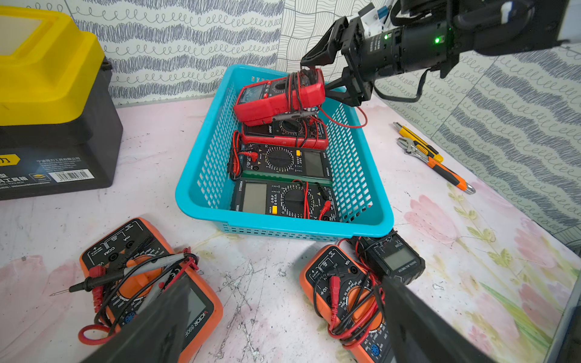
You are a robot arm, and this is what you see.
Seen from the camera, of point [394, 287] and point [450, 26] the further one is point [450, 26].
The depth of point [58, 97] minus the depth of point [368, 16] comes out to -0.134 m.
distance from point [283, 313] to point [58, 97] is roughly 0.337 m
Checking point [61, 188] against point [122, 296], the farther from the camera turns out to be point [61, 188].
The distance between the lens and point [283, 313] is 0.263 m.
